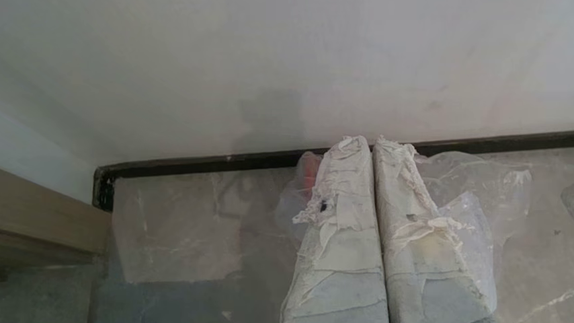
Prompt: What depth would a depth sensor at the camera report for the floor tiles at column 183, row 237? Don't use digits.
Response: Seventy-three centimetres.

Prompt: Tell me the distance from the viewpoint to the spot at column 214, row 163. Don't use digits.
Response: Seventy-five centimetres.

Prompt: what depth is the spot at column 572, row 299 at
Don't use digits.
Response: Fifty-seven centimetres.

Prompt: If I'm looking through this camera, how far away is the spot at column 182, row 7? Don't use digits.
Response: Forty centimetres.

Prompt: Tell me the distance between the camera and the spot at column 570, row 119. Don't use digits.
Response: Sixty centimetres.

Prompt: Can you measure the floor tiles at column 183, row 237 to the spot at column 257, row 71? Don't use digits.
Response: Thirty-five centimetres.

